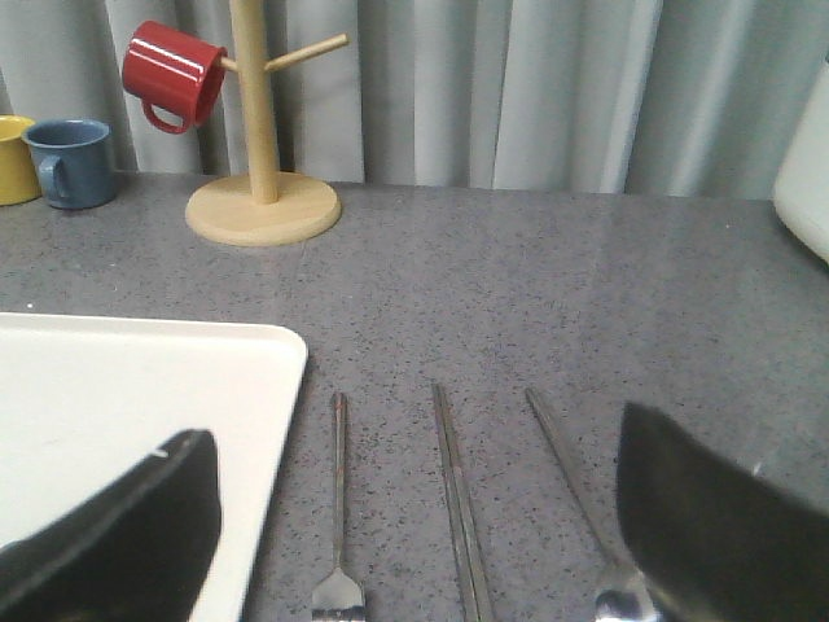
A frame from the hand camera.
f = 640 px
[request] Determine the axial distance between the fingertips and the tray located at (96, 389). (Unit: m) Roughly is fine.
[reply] Around 0.27 m to go.
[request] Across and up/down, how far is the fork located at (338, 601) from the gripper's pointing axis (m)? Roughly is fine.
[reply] Go 0.04 m to the left and 0.17 m down.
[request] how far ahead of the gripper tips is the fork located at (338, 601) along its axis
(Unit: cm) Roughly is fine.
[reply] The fork located at (338, 601): 13 cm.
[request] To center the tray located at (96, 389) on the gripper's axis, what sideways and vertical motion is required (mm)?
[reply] The in-plane displacement from the gripper axis to the tray located at (96, 389) amounts to 208 mm to the left and 131 mm down.
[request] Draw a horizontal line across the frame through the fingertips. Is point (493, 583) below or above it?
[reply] Point (493, 583) appears below the fingertips in the frame.
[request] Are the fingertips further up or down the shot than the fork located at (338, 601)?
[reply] In the shot, the fingertips appear further up.
